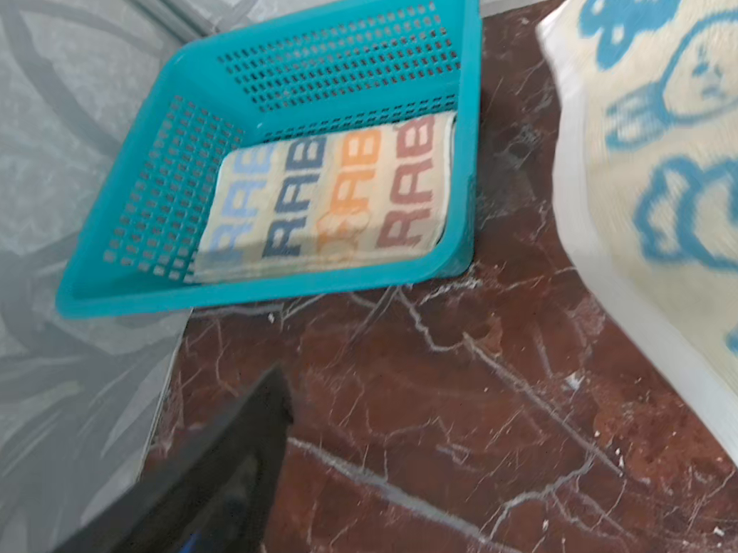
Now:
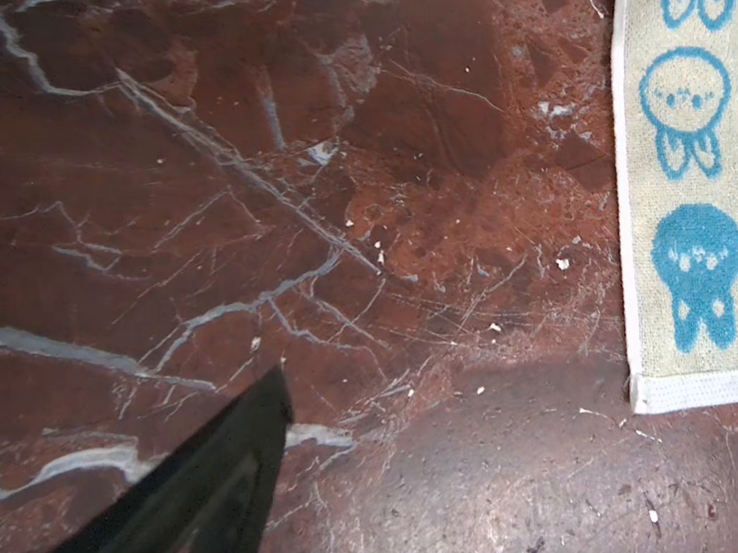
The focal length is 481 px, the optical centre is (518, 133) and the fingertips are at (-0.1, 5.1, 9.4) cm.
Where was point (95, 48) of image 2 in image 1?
[452, 321]
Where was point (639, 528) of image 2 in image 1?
out of view
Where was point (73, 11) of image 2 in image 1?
[442, 300]
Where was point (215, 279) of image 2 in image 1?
[519, 472]
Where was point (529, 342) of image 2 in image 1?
out of view
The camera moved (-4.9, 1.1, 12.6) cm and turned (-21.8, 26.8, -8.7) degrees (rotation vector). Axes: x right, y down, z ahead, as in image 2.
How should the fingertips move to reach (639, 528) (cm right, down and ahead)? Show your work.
Match in image 1: out of view, so can't triangulate
Estimated depth ≈ 21.9 cm
Right of the camera ≈ 5.5 cm
Down from the camera ≈ 16.9 cm
Offset = (right, down, depth) - fingertips = (5.5, 16.9, 21.9) - (-0.1, 5.1, 9.4) = (5.6, 11.8, 12.5) cm
Would the fingertips close on that exact spot? no
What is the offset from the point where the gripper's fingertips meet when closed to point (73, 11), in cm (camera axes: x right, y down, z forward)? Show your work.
Match in image 1: (442, 300)
Lens distortion: small
With the camera's turn undone = (442, 300) rotated by (21.8, -26.8, 8.7) degrees = (167, 88)
Disparity in x = 167 - 73 = 94 px
Pixels from centre = 167 - 518 = -351 px
Depth = (focal length × move right - pixels from centre × move ahead) / disparity = (481 × (-4.9) - (-351) × 12.6) / 94 = (-2356.9 - (-4422.6)) / 94 = 2065.7 / 94 = 22.0 cm
Right of the camera ≈ -20.5 cm
Down from the camera ≈ -5.2 cm
Offset = (right, down, depth) - fingertips = (-20.5, -5.2, 22.0) - (-0.1, 5.1, 9.4) = (-20.4, -10.3, 12.6) cm
Would the fingertips close on that exact spot? no
